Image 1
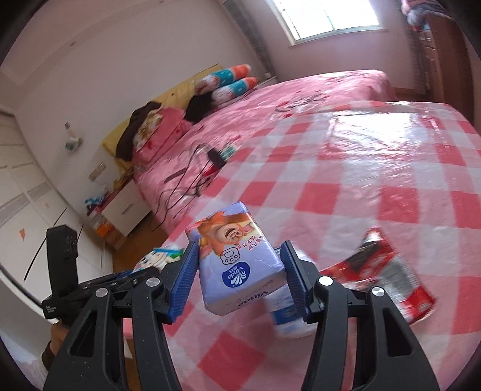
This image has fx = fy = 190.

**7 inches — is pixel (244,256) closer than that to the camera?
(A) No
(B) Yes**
B

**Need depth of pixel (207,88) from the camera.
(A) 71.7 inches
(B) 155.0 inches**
A

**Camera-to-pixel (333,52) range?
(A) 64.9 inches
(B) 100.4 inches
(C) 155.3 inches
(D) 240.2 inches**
A

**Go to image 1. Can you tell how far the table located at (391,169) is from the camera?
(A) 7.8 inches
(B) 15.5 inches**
A

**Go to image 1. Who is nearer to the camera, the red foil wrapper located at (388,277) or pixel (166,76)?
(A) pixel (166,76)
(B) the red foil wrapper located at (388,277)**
B

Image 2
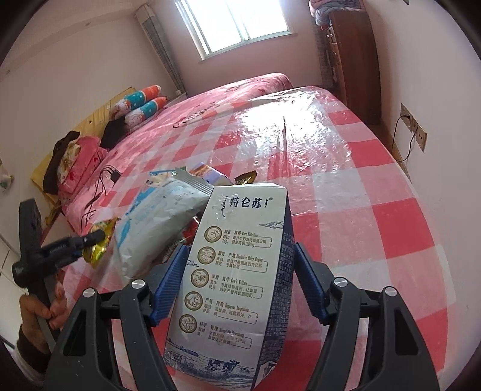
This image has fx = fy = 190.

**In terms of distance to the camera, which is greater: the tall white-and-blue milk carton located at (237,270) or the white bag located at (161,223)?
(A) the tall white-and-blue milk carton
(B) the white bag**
B

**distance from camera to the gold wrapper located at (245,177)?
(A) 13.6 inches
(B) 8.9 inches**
B

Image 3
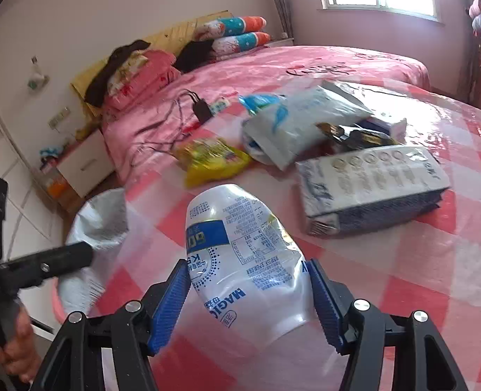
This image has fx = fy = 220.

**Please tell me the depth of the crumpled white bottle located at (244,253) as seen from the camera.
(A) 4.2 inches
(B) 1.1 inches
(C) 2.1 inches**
A

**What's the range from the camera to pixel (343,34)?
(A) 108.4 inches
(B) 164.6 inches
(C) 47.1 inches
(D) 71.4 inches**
D

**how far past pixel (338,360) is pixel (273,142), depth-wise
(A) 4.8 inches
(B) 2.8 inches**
A

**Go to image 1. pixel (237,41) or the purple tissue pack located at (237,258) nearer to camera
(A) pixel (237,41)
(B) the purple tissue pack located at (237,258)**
B

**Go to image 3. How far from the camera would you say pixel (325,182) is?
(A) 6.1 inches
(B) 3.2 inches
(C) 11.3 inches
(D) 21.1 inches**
A

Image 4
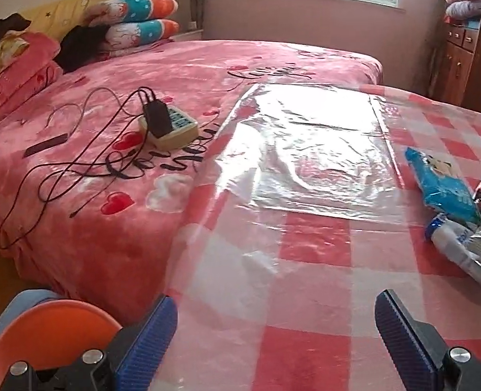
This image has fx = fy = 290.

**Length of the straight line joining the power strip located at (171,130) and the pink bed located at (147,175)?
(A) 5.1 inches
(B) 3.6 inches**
A

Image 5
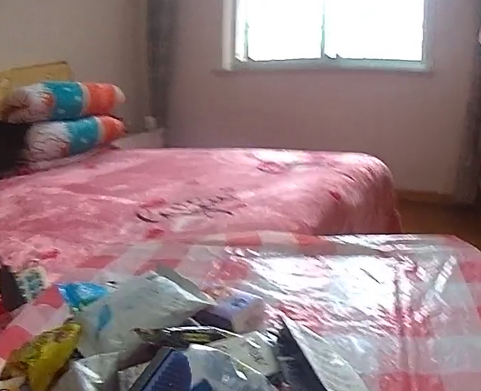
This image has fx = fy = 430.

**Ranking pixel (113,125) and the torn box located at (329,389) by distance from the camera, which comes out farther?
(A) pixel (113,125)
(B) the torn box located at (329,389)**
A

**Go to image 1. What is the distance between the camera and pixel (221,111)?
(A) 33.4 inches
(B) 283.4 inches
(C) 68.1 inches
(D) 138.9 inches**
C

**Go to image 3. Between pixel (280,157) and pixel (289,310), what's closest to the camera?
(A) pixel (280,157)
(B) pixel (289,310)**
B

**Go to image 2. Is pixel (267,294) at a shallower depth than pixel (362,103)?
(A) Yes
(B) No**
A

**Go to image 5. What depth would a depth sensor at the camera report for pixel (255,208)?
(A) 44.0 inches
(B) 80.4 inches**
A

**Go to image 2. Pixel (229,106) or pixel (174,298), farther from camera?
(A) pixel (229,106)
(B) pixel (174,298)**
A

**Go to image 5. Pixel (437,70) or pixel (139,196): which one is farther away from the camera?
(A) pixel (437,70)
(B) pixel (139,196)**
A

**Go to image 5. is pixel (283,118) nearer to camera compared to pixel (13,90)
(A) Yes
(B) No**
B

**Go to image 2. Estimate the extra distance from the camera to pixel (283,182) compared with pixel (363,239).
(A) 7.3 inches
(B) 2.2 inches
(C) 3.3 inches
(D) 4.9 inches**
C

